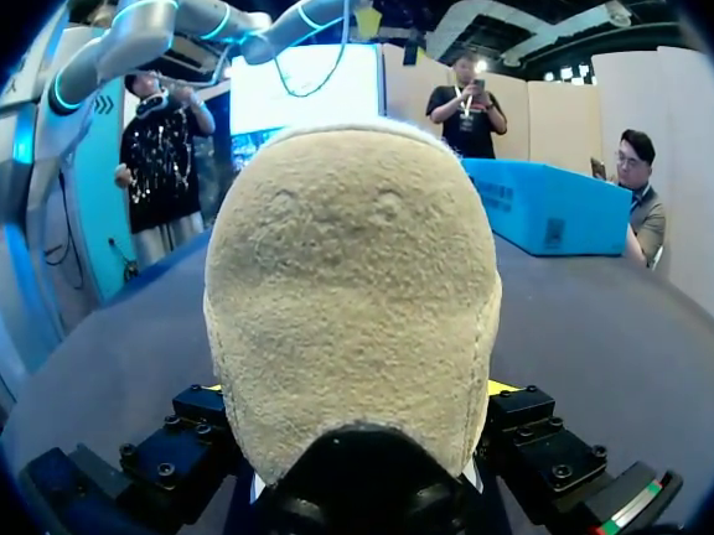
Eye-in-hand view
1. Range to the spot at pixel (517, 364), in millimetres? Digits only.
145
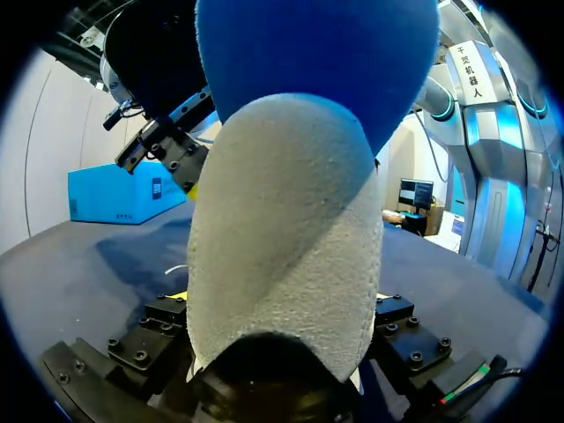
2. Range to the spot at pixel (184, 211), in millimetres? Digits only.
492
